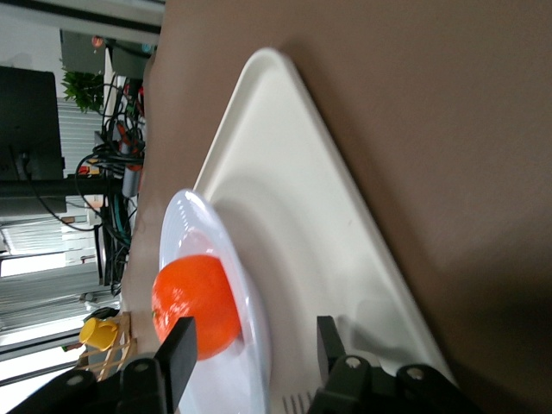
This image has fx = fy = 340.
- do i go right to grab the plate at pixel column 198, row 216? Write 1 for yes and 0 for no.
- 0
- Exercise: find the lateral displacement from the fingertips to the orange at pixel column 193, row 302. Answer in a sentence.
- Laterally, the orange at pixel column 193, row 302 lies away from the gripper tips by 4.4 centimeters to the left.
- What vertical correction in the tool frame aligns the tool tip with the plate at pixel column 198, row 216? Answer in a sentence.
- Measured in the wrist cam image, the plate at pixel column 198, row 216's vertical distance from the end effector's aim line is 4.5 centimeters up.
- find the forward offset of the plate at pixel column 198, row 216 from the fingertips along the approach axis
Answer in a sentence.
- Projected onto the approach axis, the distance from the fingertips to the plate at pixel column 198, row 216 comes to 8.1 centimeters.
- What forward advance puts the fingertips level with the orange at pixel column 193, row 302? Answer in a sentence.
- To be level with the orange at pixel column 193, row 302, the gripper must still advance 5.3 centimeters.
